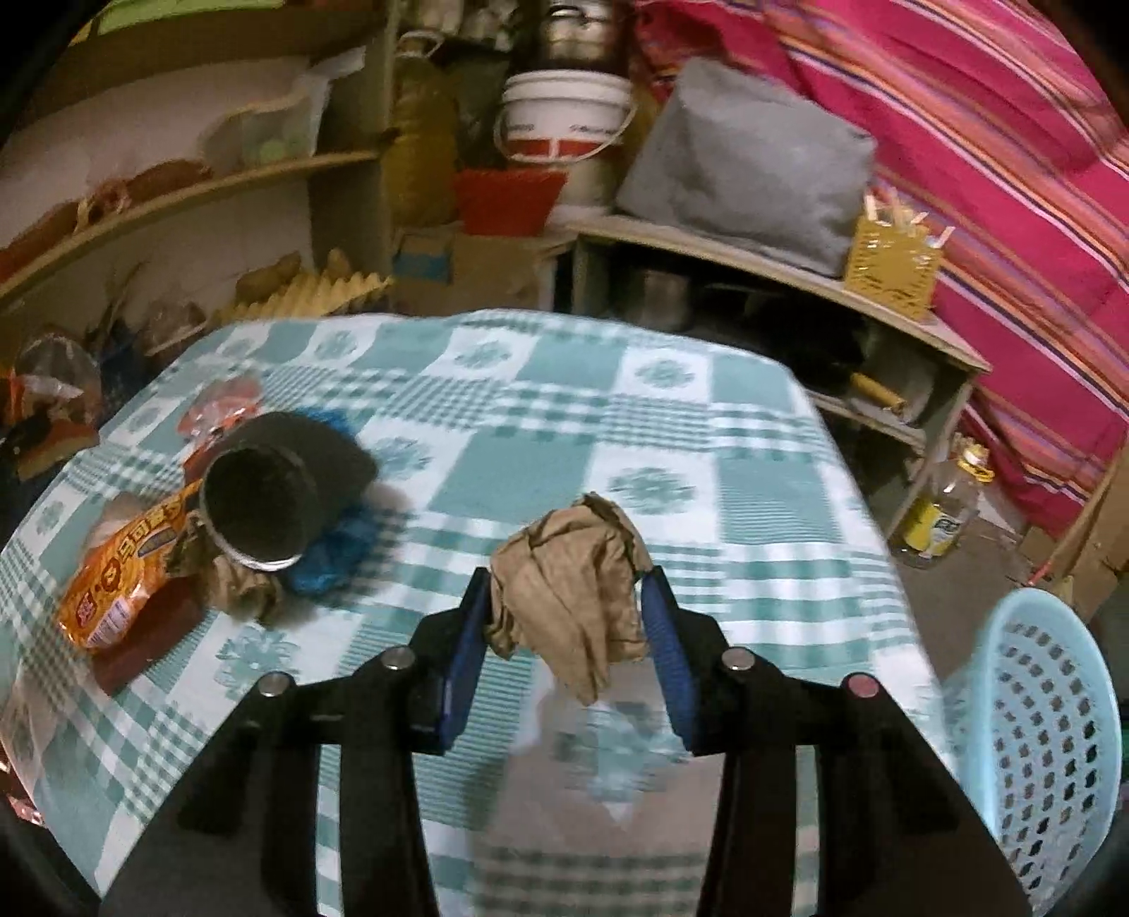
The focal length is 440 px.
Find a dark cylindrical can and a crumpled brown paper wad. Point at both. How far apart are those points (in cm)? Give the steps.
Dark cylindrical can: at (272, 494), depth: about 14.6 cm
Crumpled brown paper wad: at (569, 593), depth: about 10.4 cm
Difference in the image plane: about 12.0 cm
Depth difference = 14.6 - 10.4 = 4.2 cm
Total distance = sqrt(difference in the image plane^2 + depth difference^2) = sqrt(12.0^2 + 4.2^2) = 12.7 cm
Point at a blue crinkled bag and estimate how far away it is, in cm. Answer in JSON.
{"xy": [332, 565], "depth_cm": 16.9}
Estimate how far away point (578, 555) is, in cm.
10.7
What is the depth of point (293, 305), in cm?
62.6
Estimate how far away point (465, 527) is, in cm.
22.0
